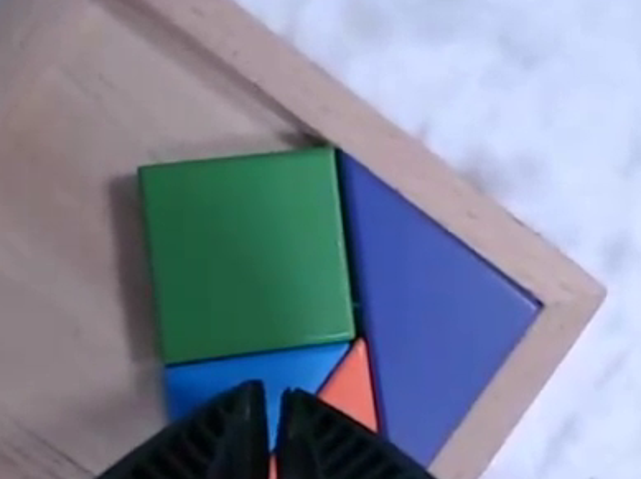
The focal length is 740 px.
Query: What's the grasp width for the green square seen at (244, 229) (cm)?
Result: approximately 3.4 centimeters
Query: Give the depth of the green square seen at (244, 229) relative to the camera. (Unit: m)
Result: approximately 0.132 meters
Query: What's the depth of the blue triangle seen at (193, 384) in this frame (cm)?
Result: approximately 13.5 centimeters
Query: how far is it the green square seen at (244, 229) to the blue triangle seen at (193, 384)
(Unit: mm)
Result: approximately 30 millimeters
